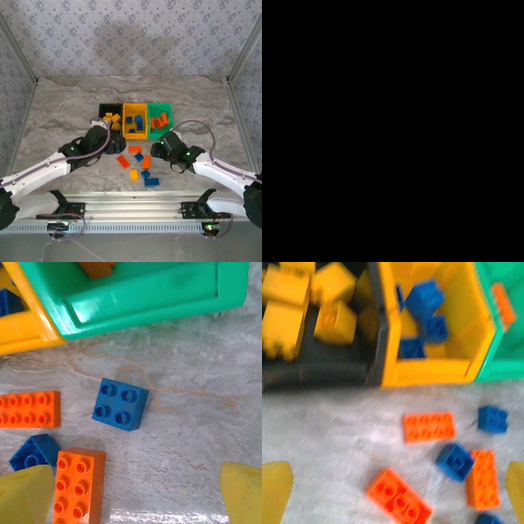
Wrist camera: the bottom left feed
Query: I'm aiming for the orange brick at column 76, row 489: left or right from here? Tell me briefly.
Result: Left for the orange brick at column 76, row 489.
Query: Move the jaws to point at the blue square brick at column 121, row 404: how far each way? Answer in a sentence.
Result: Translate 1.0cm left and 0.1cm up.
Query: tcp to the blue square brick at column 121, row 404 along the approach axis, how far
Tell me briefly.
Result: Roughly 6.3cm ahead of the tips.
Query: Does pointing the jaws straight at the orange brick at column 76, row 489 require an upward or a downward shift in the gripper camera image? Tell me briefly.
Result: Down, in the camera frame.
